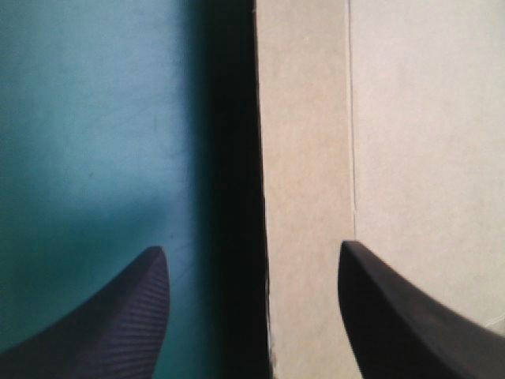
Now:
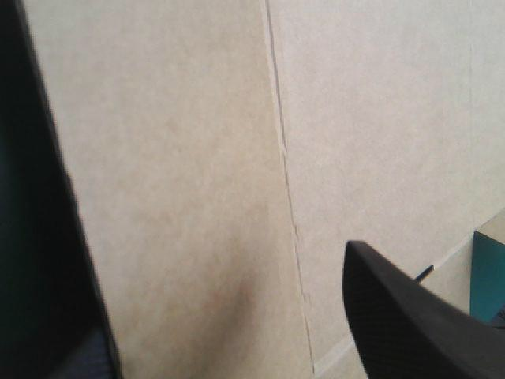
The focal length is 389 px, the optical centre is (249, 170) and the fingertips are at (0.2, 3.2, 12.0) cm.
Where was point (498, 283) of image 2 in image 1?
out of view
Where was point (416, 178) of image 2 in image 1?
[457, 250]
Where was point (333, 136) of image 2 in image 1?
[390, 206]
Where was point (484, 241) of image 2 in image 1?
out of view
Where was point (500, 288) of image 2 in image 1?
out of view
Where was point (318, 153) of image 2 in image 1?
[378, 217]
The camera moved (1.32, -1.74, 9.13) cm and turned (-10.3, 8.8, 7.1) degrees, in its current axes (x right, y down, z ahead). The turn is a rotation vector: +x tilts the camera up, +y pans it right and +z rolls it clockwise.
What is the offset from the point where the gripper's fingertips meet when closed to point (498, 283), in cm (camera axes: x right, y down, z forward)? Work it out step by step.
In image 1: out of view, so can't triangulate
Depth by eye ≈ 29.9 cm
Right of the camera ≈ 18.9 cm
Down from the camera ≈ 8.6 cm
From the fingertips = (right, down, depth) - fingertips = (18.9, 8.6, 29.9) - (0.2, 3.2, 12.0) = (18.7, 5.4, 17.9) cm
Between the fingers? no
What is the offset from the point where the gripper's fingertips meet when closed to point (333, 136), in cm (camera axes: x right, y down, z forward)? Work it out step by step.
In image 1: (390, 206)
Lens distortion: small, but there's too little parallax to triangulate reliably
Depth by eye ≈ 18.9 cm
Right of the camera = (x - centre x) * depth / focal length = (333 - 249) * 18.9 / 389 = 4.1 cm
Down from the camera = (y - centre y) * depth / focal length = (136 - 170) * 18.9 / 389 = -1.7 cm
From the fingertips = (right, down, depth) - fingertips = (4.1, -1.7, 18.9) - (0.2, 3.2, 12.0) = (3.9, -4.9, 6.9) cm
Between the fingers? no
